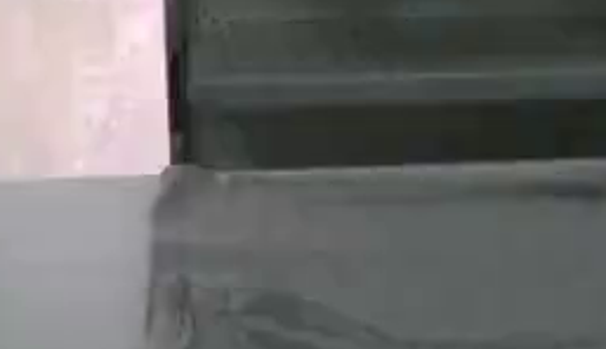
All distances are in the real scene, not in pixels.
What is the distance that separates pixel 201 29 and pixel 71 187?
36.79 inches

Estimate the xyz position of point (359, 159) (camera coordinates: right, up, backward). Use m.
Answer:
(0.103, 0.028, -1.508)

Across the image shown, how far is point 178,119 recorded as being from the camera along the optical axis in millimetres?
983

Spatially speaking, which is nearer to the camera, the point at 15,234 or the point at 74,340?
the point at 74,340

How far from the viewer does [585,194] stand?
1.742ft

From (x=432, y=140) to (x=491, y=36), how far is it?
24.3 centimetres

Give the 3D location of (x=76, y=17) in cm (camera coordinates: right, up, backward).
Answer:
(-47.5, 32.7, -159.4)

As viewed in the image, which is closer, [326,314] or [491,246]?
[326,314]

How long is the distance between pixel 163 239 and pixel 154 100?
125.0 cm

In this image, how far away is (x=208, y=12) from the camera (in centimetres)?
141.2

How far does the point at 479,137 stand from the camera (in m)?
1.528

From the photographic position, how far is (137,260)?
41.9 centimetres

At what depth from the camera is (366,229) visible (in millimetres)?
466

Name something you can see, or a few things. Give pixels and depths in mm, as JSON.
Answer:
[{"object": "shirt", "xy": [522, 303], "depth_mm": 390}]

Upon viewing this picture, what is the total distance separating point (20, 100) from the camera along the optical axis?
1.645 meters

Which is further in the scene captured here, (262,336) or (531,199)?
(531,199)

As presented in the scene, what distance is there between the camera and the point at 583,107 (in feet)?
5.037

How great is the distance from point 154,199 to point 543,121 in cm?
117.1
